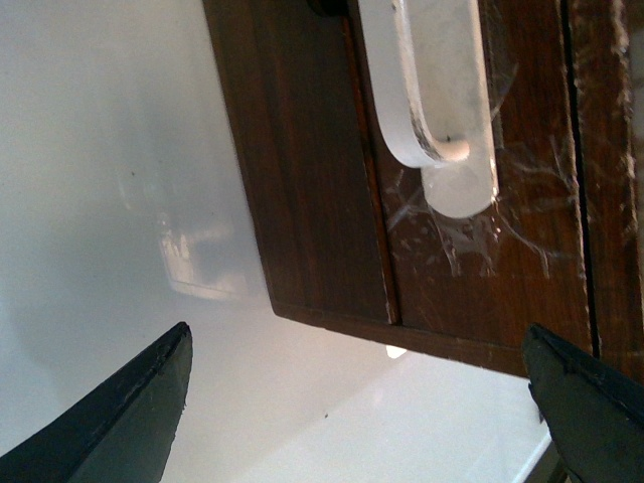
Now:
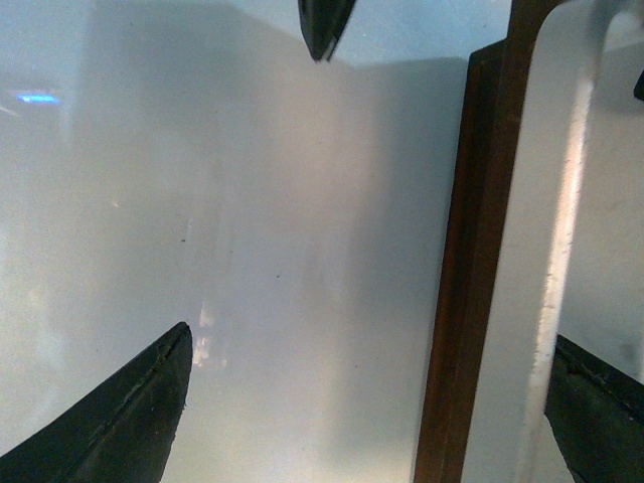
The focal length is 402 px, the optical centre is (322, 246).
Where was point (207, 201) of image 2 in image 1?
out of view
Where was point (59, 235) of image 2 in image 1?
out of view
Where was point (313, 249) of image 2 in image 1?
out of view
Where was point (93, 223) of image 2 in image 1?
out of view
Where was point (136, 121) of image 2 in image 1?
out of view
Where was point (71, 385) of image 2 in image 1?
out of view
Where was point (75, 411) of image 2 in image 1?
on the gripper
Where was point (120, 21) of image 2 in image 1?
out of view
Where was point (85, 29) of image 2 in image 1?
out of view
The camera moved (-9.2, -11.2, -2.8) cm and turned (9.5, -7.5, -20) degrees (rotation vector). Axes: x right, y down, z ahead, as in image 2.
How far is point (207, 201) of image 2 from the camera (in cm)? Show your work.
Same point in image 1: out of view, so can't triangulate
Estimated depth ≈ 20.9 cm
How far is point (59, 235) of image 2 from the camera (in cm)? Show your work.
Same point in image 1: out of view, so can't triangulate
Estimated depth ≈ 17.6 cm
